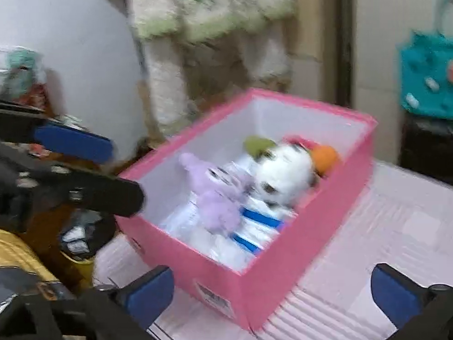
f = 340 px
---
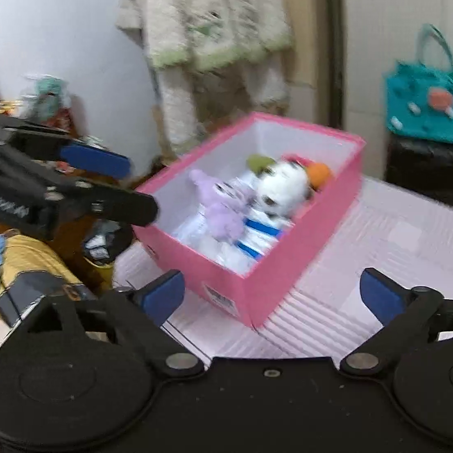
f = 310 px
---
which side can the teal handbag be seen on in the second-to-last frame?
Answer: right
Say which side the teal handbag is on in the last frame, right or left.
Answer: right
